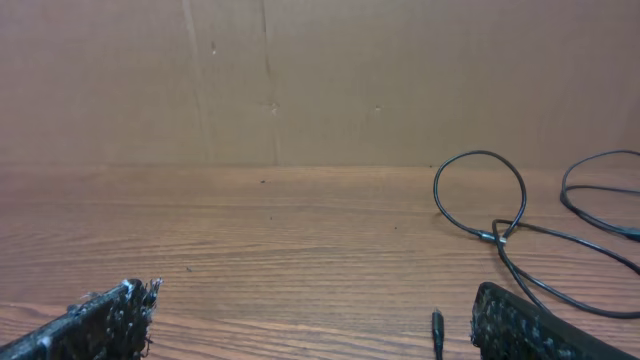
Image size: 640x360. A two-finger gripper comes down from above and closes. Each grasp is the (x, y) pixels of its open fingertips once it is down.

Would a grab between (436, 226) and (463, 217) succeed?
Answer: Yes

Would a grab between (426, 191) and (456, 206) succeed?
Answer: Yes

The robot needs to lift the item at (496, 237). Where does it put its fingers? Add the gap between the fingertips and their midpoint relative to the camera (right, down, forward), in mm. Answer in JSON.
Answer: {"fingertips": [[459, 235], [498, 220]], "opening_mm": 71, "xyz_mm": [213, 65, 424]}

